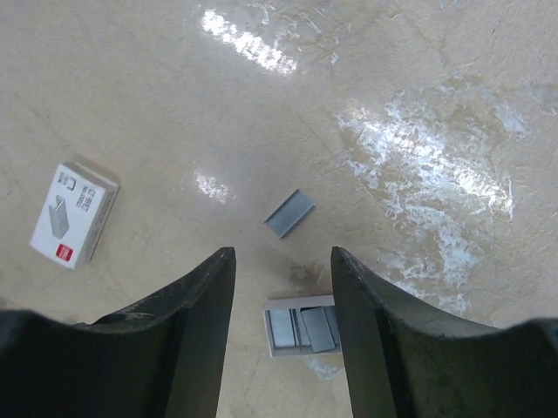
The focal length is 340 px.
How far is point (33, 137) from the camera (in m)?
0.200
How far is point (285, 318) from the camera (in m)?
0.194
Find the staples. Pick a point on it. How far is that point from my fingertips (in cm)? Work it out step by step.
Where the fingertips would meet: pixel (282, 255), depth ≈ 14.9 cm
Staples: pixel (289, 213), depth ≈ 18.8 cm
Ahead = object depth - fingertip depth = 18.8 - 14.9 = 3.9 cm
Right of the fingertips ≈ 0.4 cm
Down from the fingertips ≈ -1.8 cm
Straight-line distance = √(ahead² + right² + down²) = √(3.9² + 0.4² + (-1.8)²) = 4.3 cm
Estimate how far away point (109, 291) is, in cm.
21.4
